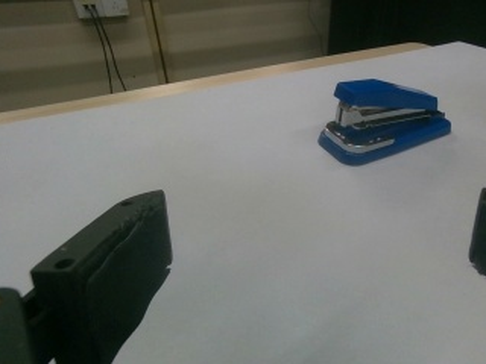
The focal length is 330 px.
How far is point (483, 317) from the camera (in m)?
0.172
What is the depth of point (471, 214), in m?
0.236
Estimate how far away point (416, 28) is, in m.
1.124
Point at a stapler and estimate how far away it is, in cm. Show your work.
Position in the image: (391, 119)
Edge pixels: (320, 133), (433, 96)
Size in the image = sqrt((433 - 320)^2 + (133 - 96)^2) = 119 px
Real size: about 11.4 cm
Depth = focal length * real size / size in the image = 330 * 11.4 / 119 = 31.6 cm
